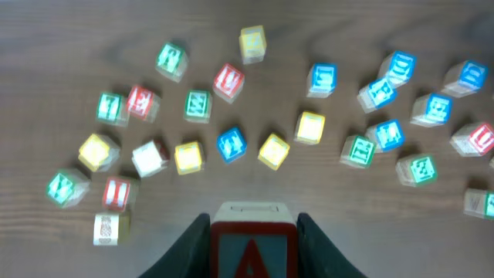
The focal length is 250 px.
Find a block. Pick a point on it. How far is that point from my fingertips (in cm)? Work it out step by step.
Where the fingertips would meet: pixel (246, 228), depth ≈ 9.5 cm
Block: pixel (230, 143), depth ≈ 32.1 cm
Ahead = object depth - fingertip depth = 32.1 - 9.5 = 22.6 cm
Right of the fingertips ≈ -2.3 cm
Down from the fingertips ≈ -2.9 cm
Distance = √(ahead² + right² + down²) = √(22.6² + (-2.3)² + (-2.9)²) = 22.9 cm
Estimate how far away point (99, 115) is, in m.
0.324
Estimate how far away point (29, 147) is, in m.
0.350
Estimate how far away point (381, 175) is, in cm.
34.9
